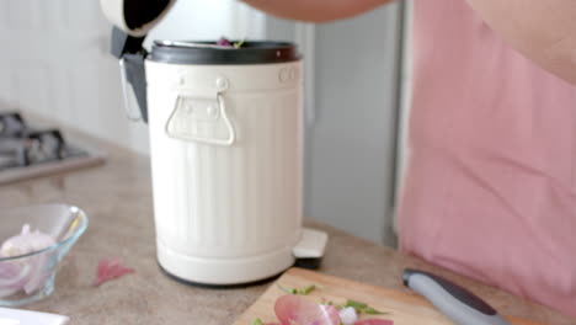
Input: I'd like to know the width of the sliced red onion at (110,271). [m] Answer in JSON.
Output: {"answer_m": 0.027}
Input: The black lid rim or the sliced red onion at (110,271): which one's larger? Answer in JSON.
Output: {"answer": "black lid rim"}
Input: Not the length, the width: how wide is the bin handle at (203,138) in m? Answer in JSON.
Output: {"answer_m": 0.073}
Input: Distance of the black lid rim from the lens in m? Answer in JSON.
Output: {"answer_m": 0.834}
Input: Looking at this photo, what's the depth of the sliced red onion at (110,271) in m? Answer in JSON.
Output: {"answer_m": 0.955}
